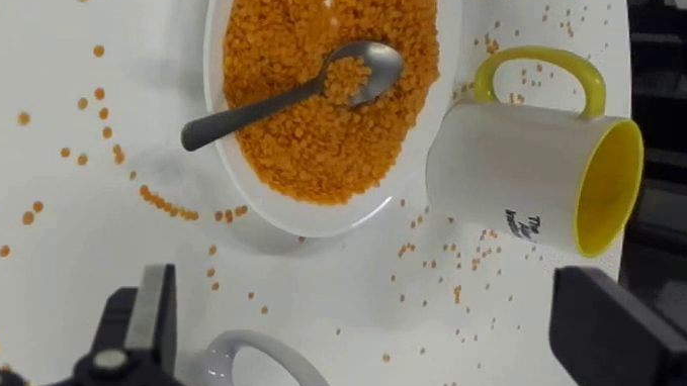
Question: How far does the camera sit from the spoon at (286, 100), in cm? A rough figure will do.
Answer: 31 centimeters

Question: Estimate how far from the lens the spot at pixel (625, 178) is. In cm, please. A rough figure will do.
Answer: 45 centimeters

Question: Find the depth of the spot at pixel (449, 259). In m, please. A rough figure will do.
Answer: 0.50 meters

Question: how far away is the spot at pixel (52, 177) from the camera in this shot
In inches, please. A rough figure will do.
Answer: 10 inches

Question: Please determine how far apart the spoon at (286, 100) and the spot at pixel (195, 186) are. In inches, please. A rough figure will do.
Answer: 2 inches

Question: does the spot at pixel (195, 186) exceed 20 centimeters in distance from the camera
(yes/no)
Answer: Yes

